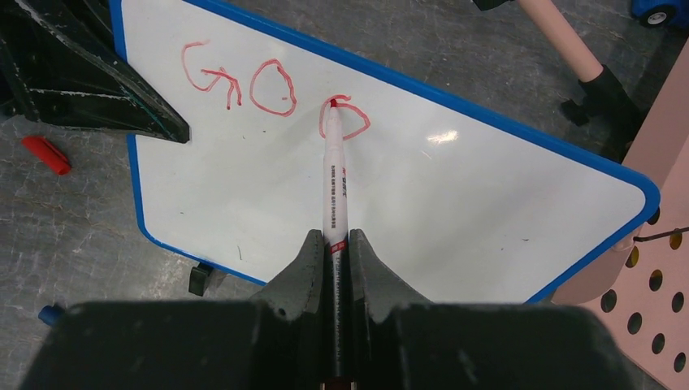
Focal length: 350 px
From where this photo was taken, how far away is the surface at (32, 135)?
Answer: around 0.313 metres
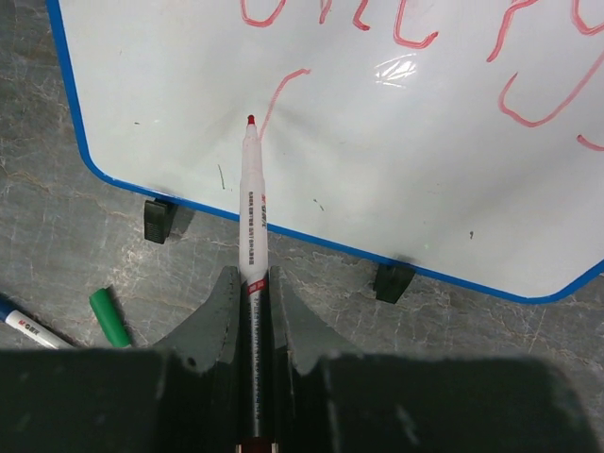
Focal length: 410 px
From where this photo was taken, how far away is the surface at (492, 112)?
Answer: around 0.174 metres
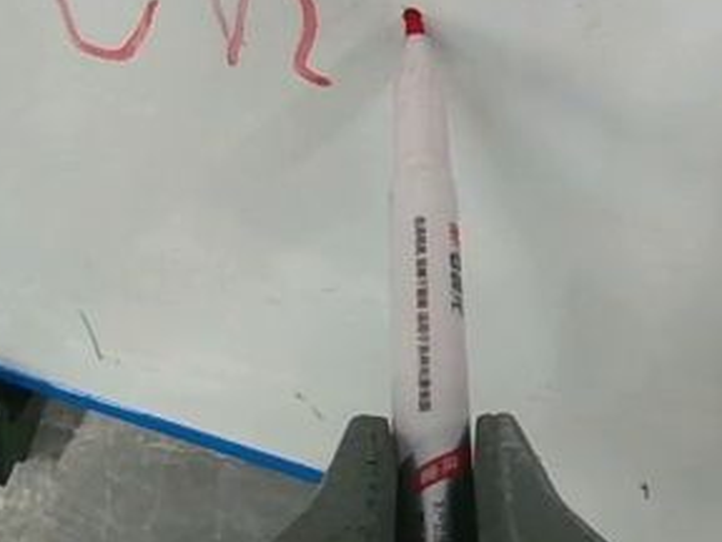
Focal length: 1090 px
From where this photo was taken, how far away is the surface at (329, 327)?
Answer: around 0.243 metres
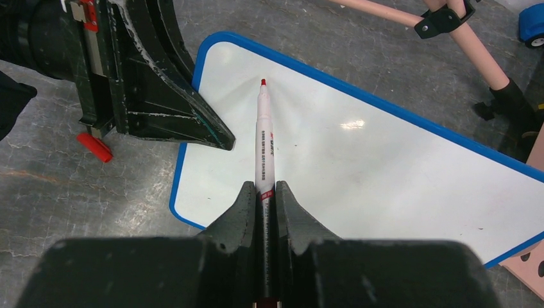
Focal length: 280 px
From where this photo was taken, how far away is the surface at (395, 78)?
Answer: around 0.379 metres
